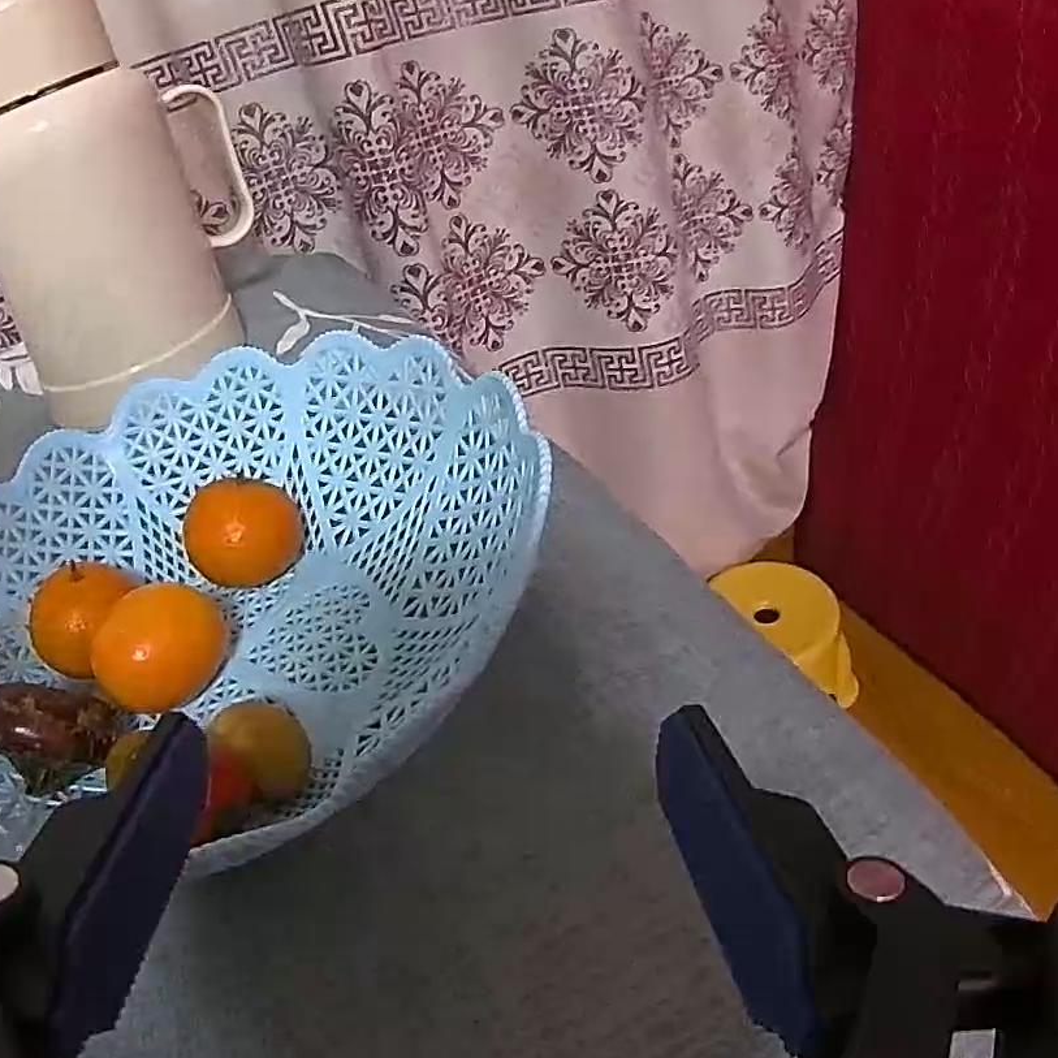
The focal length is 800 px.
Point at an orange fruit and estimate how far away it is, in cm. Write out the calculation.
Position in the image: (241, 531)
Endpoints: (182, 532), (302, 532)
Span in pixels = 302 - 182 = 120 px
Physical span ~ 4.1 cm
Distance from the camera = focal length * physical span / span in pixels = 800 * 4.1 / 120 = 27.3 cm
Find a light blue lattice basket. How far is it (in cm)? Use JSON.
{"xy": [414, 473], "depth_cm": 26.1}
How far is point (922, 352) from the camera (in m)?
0.833
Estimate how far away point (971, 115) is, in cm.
65.2
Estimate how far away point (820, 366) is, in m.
0.945
